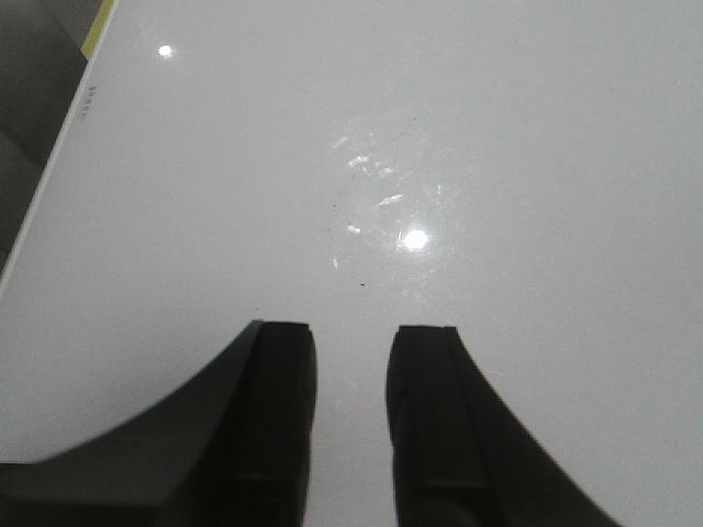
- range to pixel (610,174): 37 cm
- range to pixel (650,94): 40 cm
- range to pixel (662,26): 43 cm
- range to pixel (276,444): 8 cm
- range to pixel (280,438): 8 cm
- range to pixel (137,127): 49 cm
